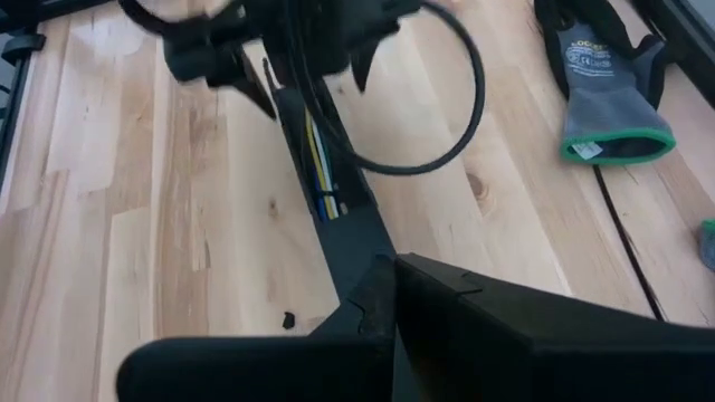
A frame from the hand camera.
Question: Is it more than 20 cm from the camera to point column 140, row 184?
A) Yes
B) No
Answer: A)

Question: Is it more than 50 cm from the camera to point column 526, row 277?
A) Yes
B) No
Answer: B)

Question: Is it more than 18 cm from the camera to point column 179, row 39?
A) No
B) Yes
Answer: B)

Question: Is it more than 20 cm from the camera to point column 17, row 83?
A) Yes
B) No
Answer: A)

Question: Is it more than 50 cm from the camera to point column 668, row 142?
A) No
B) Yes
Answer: A)

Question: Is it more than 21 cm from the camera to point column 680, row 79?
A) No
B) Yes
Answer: B)

